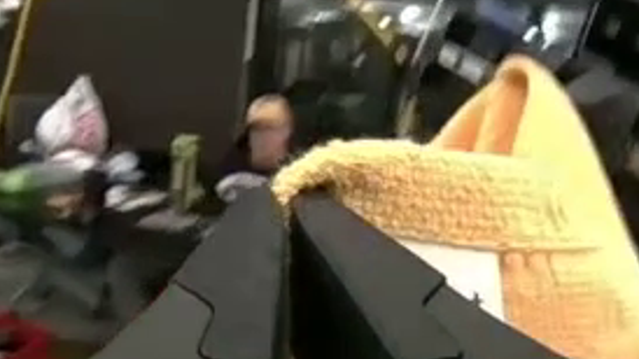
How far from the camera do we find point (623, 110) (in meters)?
0.37

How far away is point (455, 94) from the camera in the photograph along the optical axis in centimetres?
42.9

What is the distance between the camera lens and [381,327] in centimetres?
6.9

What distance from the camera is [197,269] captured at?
7.8cm

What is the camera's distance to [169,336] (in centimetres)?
6.5

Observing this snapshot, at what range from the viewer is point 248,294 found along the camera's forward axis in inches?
2.86
